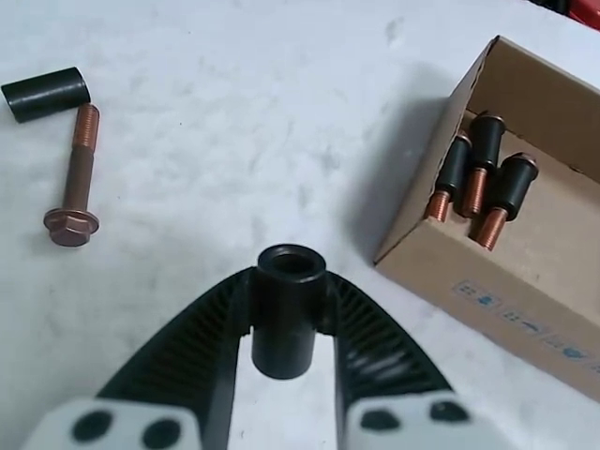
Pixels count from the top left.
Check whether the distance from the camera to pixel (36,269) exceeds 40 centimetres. No
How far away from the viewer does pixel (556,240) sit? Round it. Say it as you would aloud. Twenty-four centimetres
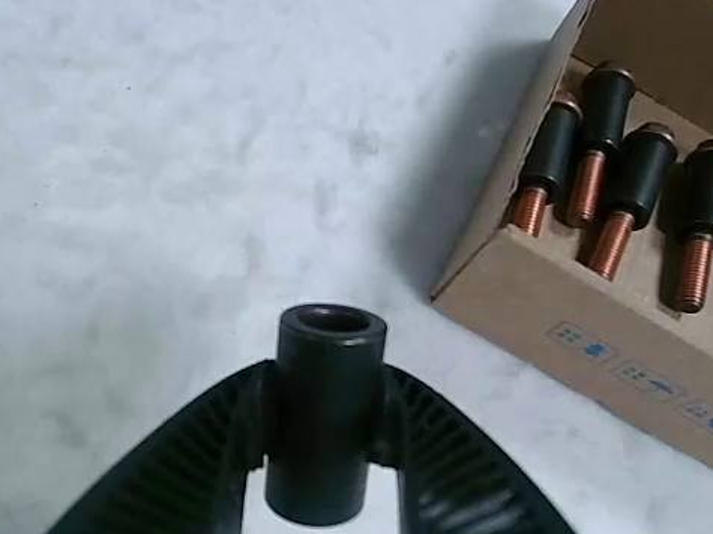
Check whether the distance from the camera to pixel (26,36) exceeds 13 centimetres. Yes
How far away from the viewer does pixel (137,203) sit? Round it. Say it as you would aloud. Twenty-two centimetres
